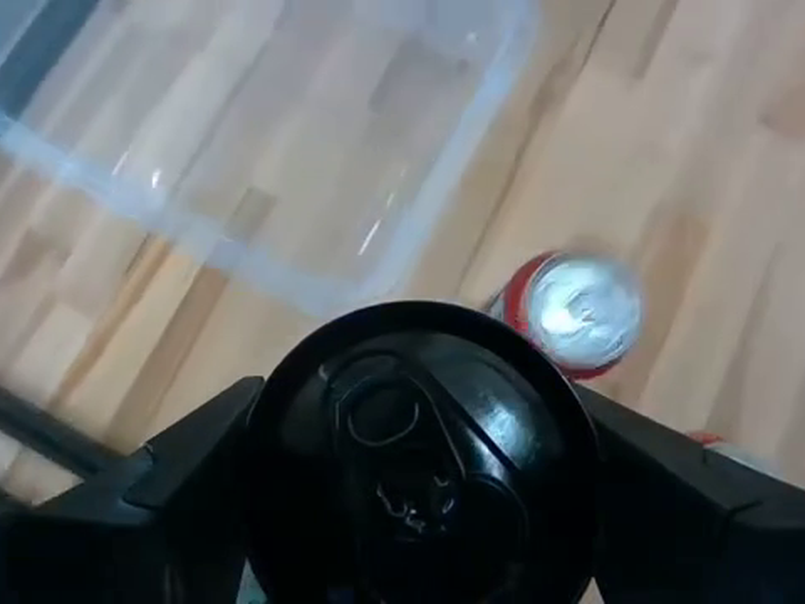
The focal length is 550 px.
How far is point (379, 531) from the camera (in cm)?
7.7
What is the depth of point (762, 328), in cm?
36.9
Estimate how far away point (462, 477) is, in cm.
7.7
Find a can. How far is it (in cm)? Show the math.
Position in the image: (567, 301)
Opposite edges: (523, 264), (630, 348)
Apparent size = √((630 - 523)² + (348 - 264)²) = 136 px
True size ≈ 6.1 cm
Distance = focal length · true size / apparent size = 550 · 6.1 / 136 = 24.7 cm
